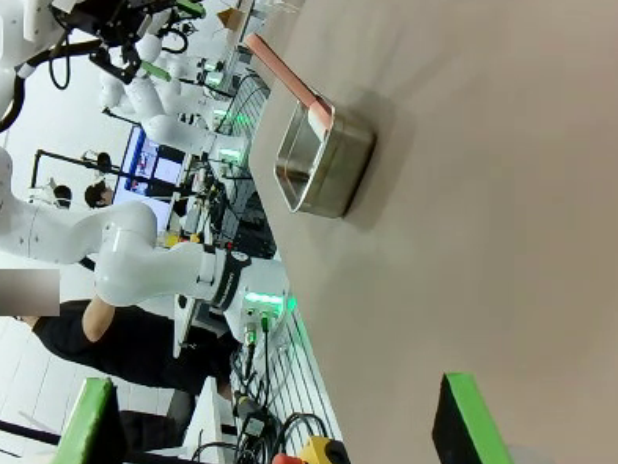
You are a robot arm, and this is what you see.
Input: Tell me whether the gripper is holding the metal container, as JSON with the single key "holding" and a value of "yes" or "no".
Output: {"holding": "no"}
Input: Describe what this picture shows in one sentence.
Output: A metal container with a pink-handled utensil in it sits on a brownish table, with white robot arms, cables and a person in black clothing in the background and green-and-black gripper fingers at the edge of the view.
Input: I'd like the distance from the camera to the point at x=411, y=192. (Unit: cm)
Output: 50.5 cm
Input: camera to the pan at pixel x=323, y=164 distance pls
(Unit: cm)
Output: 59.1 cm
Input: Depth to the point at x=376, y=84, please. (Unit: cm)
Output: 65.5 cm
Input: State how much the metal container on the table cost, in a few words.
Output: Can't tell from the photo.
